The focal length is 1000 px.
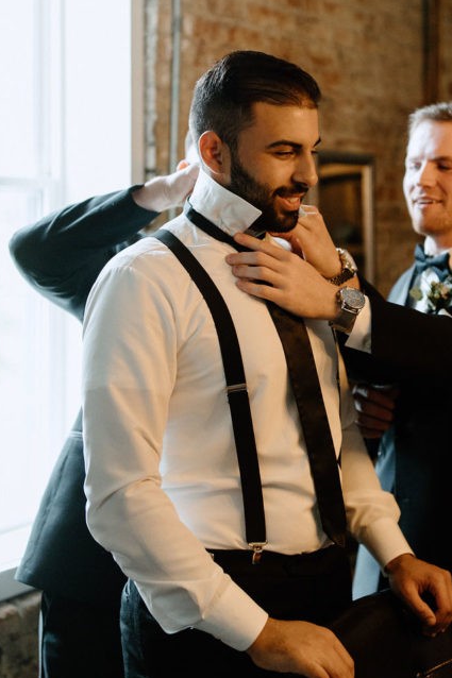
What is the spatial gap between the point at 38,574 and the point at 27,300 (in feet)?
3.78

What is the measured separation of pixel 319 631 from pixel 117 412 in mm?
495

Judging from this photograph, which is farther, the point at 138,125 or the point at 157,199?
the point at 138,125

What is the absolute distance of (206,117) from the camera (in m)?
1.83

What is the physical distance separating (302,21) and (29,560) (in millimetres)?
2382

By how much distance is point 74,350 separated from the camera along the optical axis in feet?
10.7

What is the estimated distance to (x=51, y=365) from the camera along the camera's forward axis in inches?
129

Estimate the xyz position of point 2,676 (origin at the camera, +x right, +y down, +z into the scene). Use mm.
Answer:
(-617, 932, 2866)

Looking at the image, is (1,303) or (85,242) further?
(1,303)

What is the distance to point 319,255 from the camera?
204cm

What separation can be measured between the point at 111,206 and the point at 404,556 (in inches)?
39.1

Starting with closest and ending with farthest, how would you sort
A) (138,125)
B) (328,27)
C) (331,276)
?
1. (331,276)
2. (138,125)
3. (328,27)

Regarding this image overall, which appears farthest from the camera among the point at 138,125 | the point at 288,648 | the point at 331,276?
the point at 138,125

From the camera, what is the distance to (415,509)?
2371 mm

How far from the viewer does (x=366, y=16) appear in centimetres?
420

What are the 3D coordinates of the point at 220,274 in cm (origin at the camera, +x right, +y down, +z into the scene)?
(-1, -12, 182)

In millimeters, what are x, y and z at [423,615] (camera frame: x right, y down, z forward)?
(370, 516, 1885)

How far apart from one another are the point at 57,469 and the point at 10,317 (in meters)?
0.98

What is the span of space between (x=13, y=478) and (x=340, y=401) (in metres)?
1.51

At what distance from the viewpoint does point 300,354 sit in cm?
185

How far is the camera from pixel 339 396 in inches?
80.6

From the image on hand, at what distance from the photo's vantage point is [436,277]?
99.7 inches

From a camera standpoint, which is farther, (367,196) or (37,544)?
(367,196)
